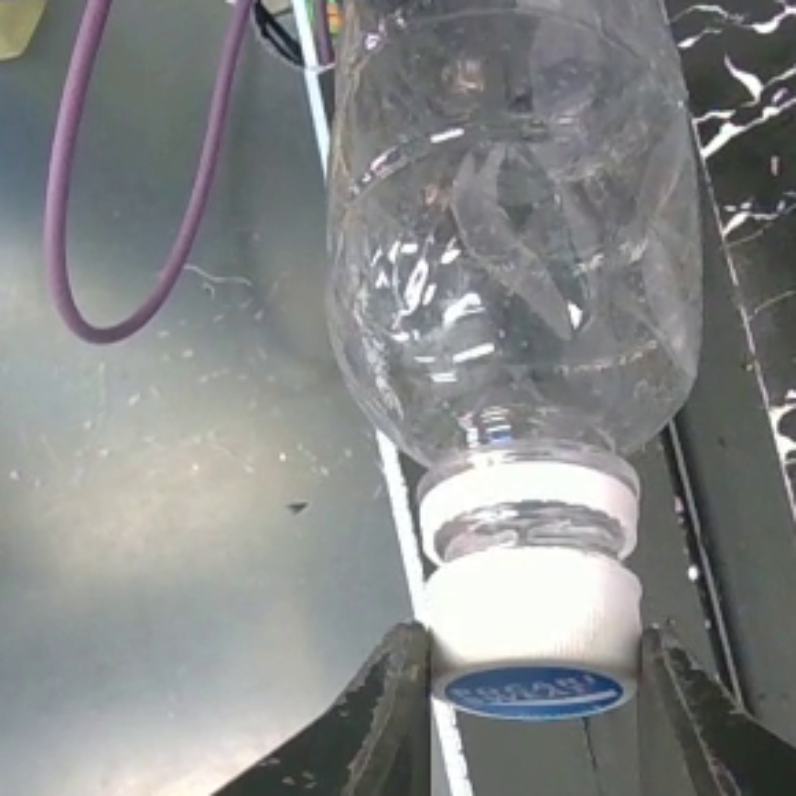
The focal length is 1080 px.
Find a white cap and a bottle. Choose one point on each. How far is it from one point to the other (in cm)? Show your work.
White cap: pixel (533, 624), depth ≈ 13.5 cm
Bottle: pixel (517, 231), depth ≈ 15.1 cm
Difference in the image plane ≈ 5.3 cm
Depth difference = 15.1 - 13.5 = 1.6 cm
Straight-line distance = √(difference in the image plane² + depth difference²) = √(5.3² + 1.6²) = 5.5 cm
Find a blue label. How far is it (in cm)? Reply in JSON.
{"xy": [522, 690], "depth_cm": 14.2}
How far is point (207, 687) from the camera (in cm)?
51.9
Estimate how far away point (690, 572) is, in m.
0.433
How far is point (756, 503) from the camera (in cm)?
42.9
